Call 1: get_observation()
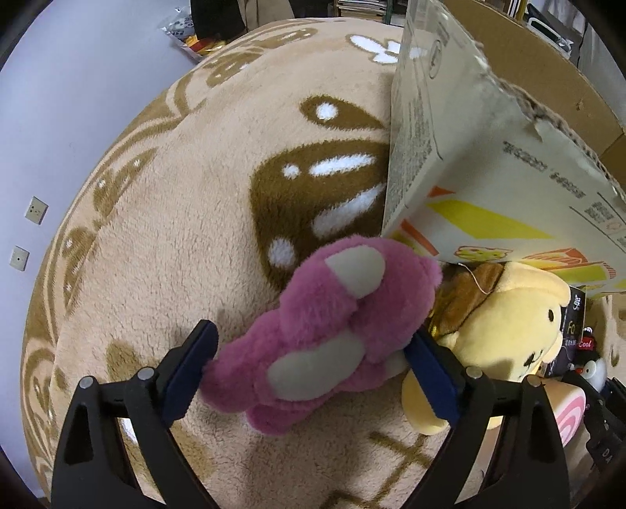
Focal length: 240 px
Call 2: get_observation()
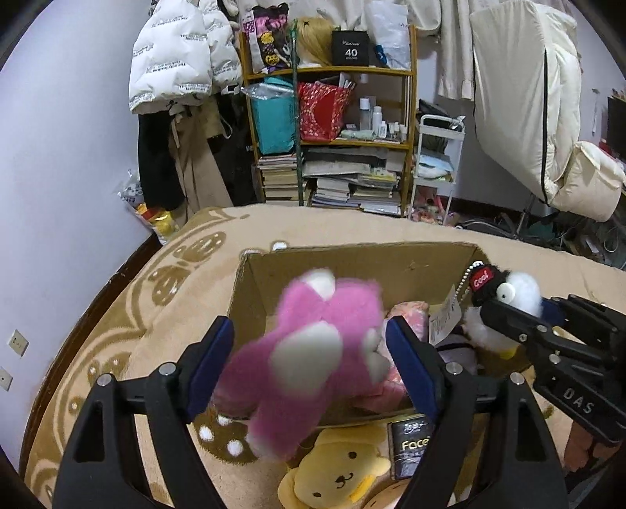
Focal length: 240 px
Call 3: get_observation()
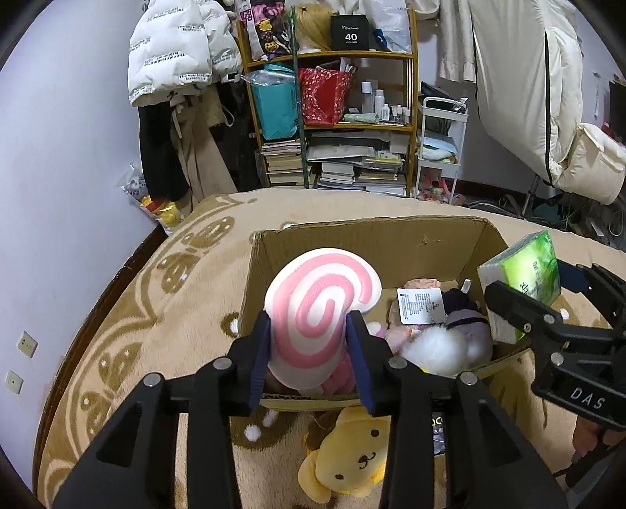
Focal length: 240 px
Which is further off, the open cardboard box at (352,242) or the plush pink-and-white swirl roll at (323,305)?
The open cardboard box
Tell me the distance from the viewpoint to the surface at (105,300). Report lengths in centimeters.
Approximately 81.1 centimeters
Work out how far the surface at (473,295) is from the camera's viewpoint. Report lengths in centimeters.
Approximately 24.3 centimeters
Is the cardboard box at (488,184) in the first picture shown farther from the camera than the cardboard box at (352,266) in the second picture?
No
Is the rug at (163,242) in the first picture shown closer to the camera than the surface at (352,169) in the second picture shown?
Yes
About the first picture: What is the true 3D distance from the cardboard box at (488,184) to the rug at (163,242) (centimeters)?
Approximately 17.1 centimeters
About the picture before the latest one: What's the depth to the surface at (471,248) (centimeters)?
Approximately 21.5 centimeters
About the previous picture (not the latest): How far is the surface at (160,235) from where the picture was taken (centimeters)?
Approximately 101.6 centimeters
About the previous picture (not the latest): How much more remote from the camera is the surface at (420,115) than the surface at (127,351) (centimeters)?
Approximately 50.3 centimeters
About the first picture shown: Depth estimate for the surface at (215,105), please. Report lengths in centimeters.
Approximately 17.1 centimeters
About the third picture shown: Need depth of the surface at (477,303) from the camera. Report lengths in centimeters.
Approximately 22.9 centimeters
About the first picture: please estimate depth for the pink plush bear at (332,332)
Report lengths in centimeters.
Approximately 8.0 centimeters
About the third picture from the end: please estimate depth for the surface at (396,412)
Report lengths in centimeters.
Approximately 10.7 centimeters
